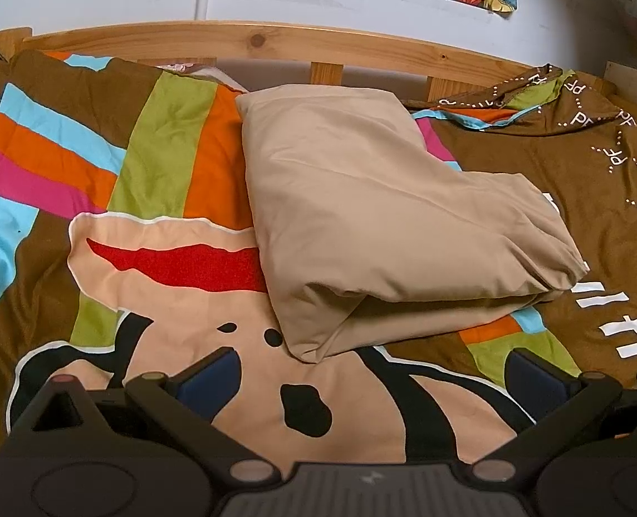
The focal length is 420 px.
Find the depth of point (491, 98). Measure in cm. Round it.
~58 cm.
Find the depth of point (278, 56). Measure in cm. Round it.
~55 cm.
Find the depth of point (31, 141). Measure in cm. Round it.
~30 cm.
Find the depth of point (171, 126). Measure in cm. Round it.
~44 cm.
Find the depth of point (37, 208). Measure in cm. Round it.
~28 cm.
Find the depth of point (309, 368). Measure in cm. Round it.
~28 cm.
